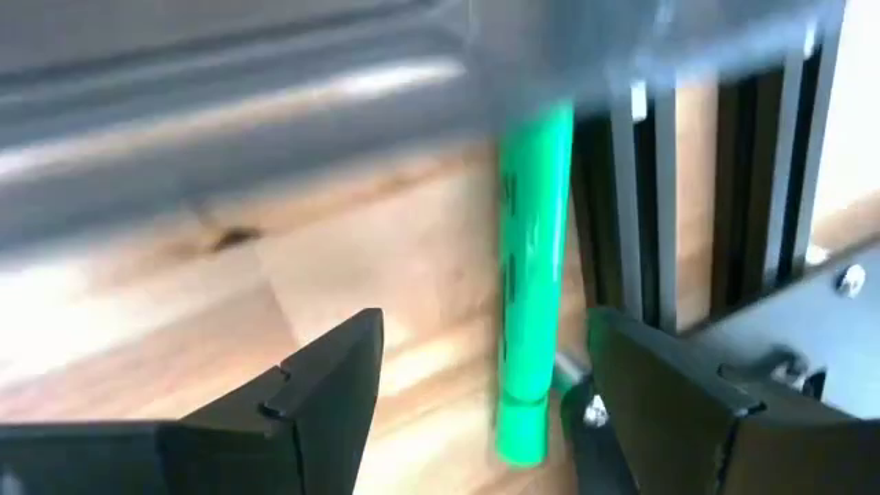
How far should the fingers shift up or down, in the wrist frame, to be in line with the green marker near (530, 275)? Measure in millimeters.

That's 6 mm up, gripper frame.

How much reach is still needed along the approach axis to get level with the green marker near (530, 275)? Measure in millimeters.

Still 14 mm.

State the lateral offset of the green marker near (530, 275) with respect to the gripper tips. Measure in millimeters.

My estimate is 11 mm to the right.

